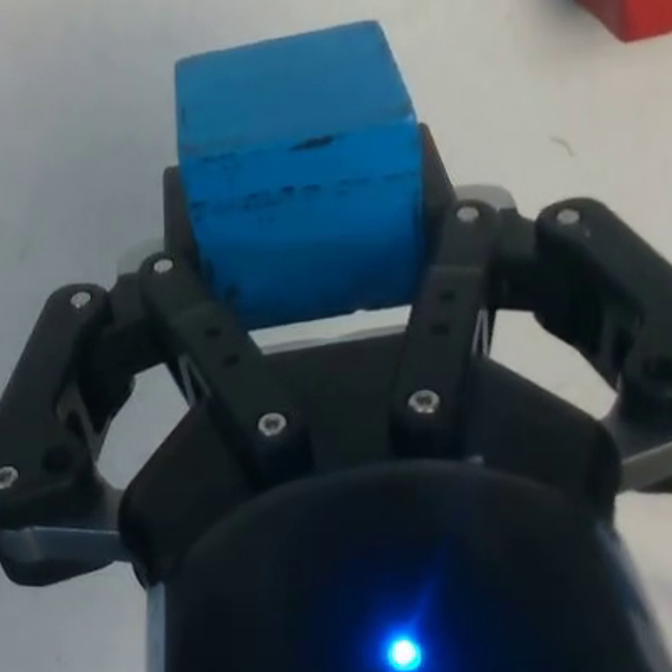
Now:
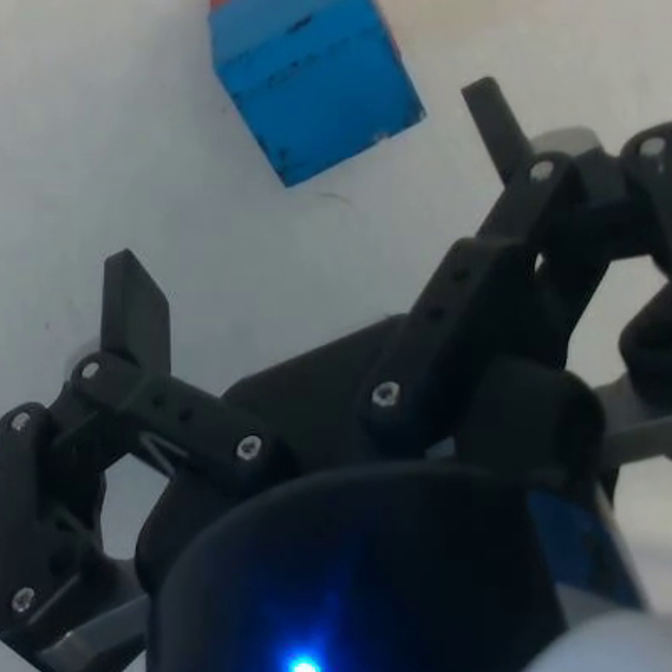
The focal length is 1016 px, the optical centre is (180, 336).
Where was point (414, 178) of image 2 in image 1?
[649, 152]
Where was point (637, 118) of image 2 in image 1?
out of view
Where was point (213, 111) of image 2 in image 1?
[500, 17]
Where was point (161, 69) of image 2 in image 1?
out of view
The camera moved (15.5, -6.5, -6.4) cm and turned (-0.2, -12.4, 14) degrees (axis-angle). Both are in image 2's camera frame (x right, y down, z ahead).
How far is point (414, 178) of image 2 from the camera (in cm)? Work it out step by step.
Same point in image 1: (649, 152)
Lens distortion: small
Corrected for the turn = (649, 152) rotated by (0.2, 12.4, -14) degrees = (877, -28)
Shift in x = 877 − 414 = 463 px
Pixels from centre = 877 − 180 = 697 px
Depth = (focal length × move right − pixels from centre × move ahead) / shift = (1016 × 15.5 − 697 × (-6.4)) / 463 = (15748 − (-4460.8)) / 463 = 20208.8 / 463 = 43.6 cm
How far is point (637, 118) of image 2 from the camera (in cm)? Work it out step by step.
Same point in image 1: out of view, so can't triangulate
Depth ≈ 42.3 cm
